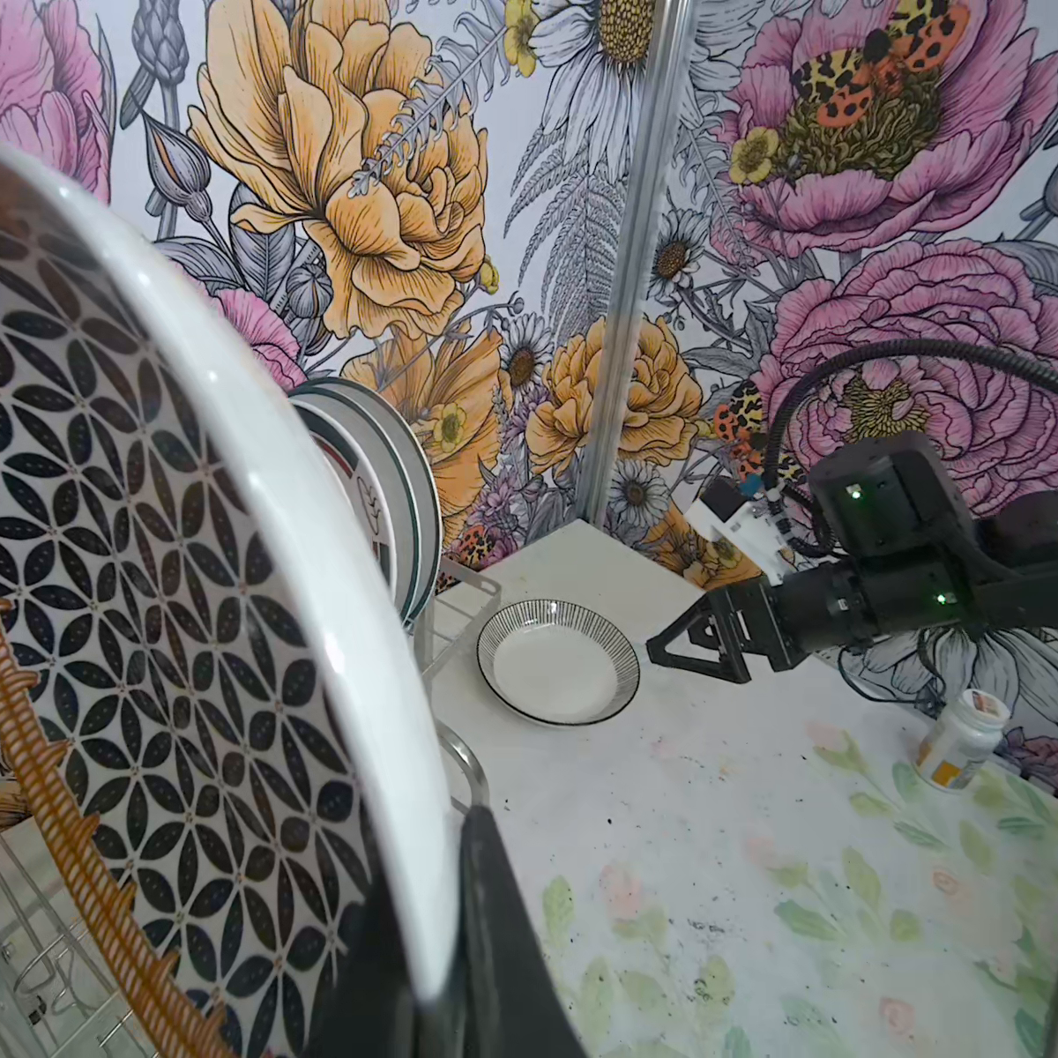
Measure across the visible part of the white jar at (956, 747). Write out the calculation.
True size ≈ 11.3 cm
Edges: (932, 784), (991, 696)
Size in pixels = √((991 - 932)² + (784 - 696)²) = 106 px
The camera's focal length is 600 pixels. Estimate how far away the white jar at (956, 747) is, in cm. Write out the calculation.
Distance from the camera = focal length · true size / size in pixels = 600 · 11.3 / 106 = 64.0 cm
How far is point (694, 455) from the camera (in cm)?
94.1
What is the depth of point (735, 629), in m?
0.441
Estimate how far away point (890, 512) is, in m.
0.395
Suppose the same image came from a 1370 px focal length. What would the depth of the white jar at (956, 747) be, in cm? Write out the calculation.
Distance from the camera = focal length · true size / size in pixels = 1370 · 11.3 / 106 = 146.0 cm
